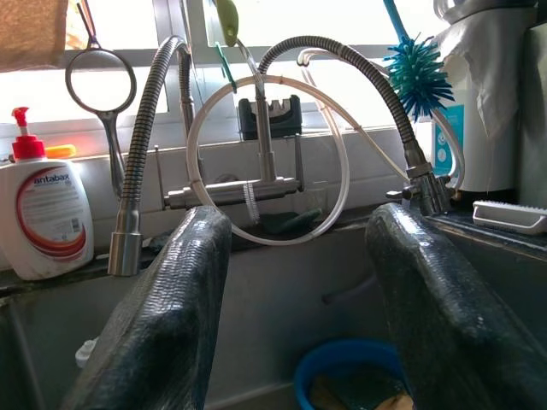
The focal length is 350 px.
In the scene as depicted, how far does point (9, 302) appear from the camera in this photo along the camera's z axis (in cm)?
36.5

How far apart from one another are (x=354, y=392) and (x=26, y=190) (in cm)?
45.7

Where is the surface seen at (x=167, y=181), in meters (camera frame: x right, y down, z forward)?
(-0.138, -0.029, 0.440)

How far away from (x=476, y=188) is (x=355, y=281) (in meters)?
0.207

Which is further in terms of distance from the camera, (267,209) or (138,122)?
(267,209)

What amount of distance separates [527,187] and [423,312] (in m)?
0.450

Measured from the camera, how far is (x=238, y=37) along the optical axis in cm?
39.7

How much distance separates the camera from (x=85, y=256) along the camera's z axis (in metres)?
0.404

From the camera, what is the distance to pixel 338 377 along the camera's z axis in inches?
18.53

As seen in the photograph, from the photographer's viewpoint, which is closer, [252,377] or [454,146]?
[454,146]

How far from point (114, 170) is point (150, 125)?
7.37 inches

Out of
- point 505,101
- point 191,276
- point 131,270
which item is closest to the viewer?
point 191,276

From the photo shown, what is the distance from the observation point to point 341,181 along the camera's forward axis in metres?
0.518

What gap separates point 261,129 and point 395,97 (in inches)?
6.85

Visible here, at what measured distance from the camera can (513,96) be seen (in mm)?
415

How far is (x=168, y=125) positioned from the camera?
1.692 ft

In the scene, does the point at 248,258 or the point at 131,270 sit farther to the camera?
the point at 248,258

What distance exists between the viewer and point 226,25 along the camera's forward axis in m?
0.388

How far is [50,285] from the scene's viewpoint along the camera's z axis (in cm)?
37.9

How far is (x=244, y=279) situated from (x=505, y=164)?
0.367 m

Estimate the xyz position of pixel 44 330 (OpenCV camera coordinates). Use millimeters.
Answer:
(-259, 141, 381)

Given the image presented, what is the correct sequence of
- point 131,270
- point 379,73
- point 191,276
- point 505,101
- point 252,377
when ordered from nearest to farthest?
point 191,276 < point 131,270 < point 379,73 < point 505,101 < point 252,377

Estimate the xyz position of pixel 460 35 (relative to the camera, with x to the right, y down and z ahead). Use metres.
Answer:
(0.231, -0.211, 0.429)
